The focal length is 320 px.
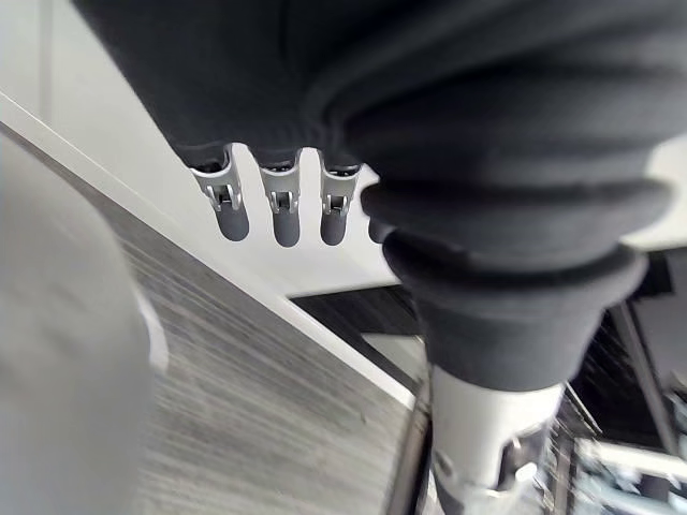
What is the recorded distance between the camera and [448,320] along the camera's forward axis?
6.9cm

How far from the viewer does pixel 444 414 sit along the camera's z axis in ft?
0.264

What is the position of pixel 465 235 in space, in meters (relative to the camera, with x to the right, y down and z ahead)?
(0.018, -0.005, 0.053)

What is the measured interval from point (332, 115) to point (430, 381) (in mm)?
70

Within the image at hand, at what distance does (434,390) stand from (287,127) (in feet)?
0.243

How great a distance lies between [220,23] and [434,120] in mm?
39

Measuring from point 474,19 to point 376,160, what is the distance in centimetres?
2.7

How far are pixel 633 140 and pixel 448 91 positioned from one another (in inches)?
0.99

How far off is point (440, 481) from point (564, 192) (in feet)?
0.260

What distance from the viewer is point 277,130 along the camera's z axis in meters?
0.072

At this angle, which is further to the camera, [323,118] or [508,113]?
[323,118]

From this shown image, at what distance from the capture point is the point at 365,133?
6.2 centimetres

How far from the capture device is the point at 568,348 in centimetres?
6.2

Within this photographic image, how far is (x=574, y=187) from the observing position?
4.6cm

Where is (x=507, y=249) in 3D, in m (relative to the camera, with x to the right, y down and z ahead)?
(0.025, -0.003, 0.052)

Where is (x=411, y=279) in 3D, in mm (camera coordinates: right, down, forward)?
(12, 2, 68)

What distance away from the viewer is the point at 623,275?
0.178ft

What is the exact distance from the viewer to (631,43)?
3.6 centimetres

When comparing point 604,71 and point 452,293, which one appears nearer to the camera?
point 604,71

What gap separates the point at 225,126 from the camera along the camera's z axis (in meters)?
0.074

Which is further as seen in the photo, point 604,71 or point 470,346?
point 470,346
